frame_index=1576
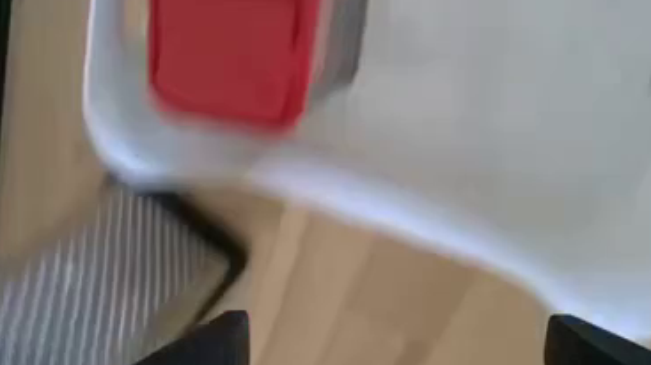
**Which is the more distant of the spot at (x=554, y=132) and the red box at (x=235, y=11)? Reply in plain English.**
Of the spot at (x=554, y=132) and the red box at (x=235, y=11), the camera is farther from the spot at (x=554, y=132).

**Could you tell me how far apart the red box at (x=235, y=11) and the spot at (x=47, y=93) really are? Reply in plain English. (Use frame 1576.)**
The vector from the red box at (x=235, y=11) to the spot at (x=47, y=93) has a length of 6.3 inches.

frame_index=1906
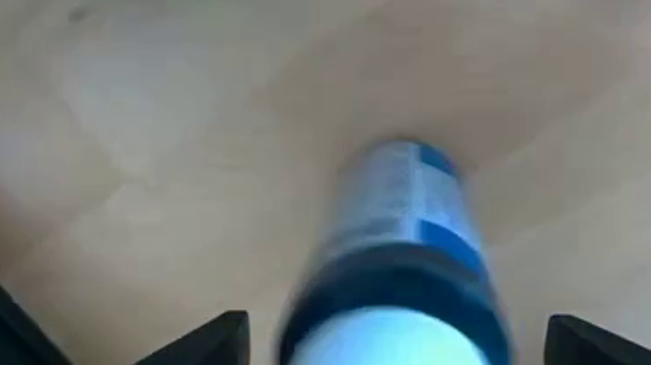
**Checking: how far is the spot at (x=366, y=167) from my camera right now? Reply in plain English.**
Relative to the camera, the spot at (x=366, y=167) sits at a depth of 5.3 inches.

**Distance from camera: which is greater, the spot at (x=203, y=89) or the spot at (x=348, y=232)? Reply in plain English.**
Ranking the spot at (x=203, y=89) and the spot at (x=348, y=232) by depth, the farther comes out as the spot at (x=203, y=89).

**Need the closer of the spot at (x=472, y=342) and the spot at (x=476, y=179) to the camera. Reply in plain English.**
Of the spot at (x=472, y=342) and the spot at (x=476, y=179), the shallower in depth is the spot at (x=472, y=342).

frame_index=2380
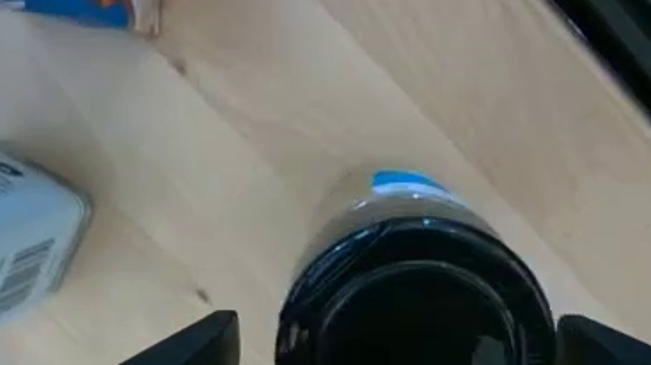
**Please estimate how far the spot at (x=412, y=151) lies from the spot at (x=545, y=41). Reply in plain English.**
The estimated distance from the spot at (x=545, y=41) to the spot at (x=412, y=151) is 2.1 inches.

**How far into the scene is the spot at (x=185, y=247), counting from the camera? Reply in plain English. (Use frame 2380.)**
The depth of the spot at (x=185, y=247) is 7.7 inches.

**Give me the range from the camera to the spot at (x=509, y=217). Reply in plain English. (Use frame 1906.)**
The spot at (x=509, y=217) sits 5.9 inches from the camera.

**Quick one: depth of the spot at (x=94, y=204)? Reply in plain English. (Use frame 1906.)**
The depth of the spot at (x=94, y=204) is 6.4 inches.

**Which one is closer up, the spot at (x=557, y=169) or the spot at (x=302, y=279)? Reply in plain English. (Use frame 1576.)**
The spot at (x=557, y=169) and the spot at (x=302, y=279) differ in depth, and the closer of them is the spot at (x=557, y=169).

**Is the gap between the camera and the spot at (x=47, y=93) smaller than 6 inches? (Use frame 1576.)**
nope

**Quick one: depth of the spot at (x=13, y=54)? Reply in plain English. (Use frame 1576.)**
The camera is separated from the spot at (x=13, y=54) by 10.8 inches.

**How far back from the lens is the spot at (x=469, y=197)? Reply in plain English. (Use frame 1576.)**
The distance between the lens and the spot at (x=469, y=197) is 9.7 inches.

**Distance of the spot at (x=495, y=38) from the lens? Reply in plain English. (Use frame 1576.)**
The distance between the lens and the spot at (x=495, y=38) is 8.9 inches.

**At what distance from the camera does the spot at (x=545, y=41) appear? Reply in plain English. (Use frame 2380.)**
Relative to the camera, the spot at (x=545, y=41) sits at a depth of 7.1 inches.

